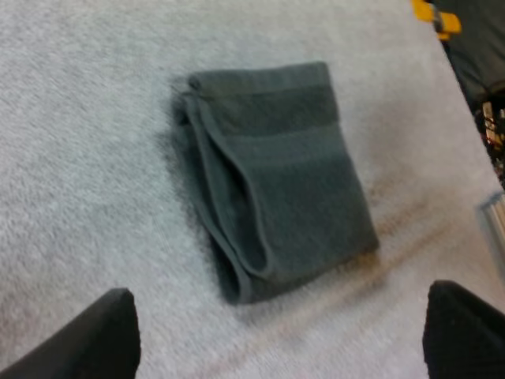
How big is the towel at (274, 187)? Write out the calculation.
Real size ≈ 16.3 cm
Edge pixels: (241, 70), (302, 281)
Size in the image = √((302 - 241)² + (281 - 70)²) = 220 px
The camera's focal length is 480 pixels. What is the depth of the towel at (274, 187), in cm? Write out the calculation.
Depth = focal length × real size / size in the image = 480 × 16.3 / 220 = 35.6 cm
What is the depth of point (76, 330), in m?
0.077
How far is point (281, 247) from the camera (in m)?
0.329
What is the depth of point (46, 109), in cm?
28.3
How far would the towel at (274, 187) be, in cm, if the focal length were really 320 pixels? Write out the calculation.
Depth = focal length × real size / size in the image = 320 × 16.3 / 220 = 23.7 cm
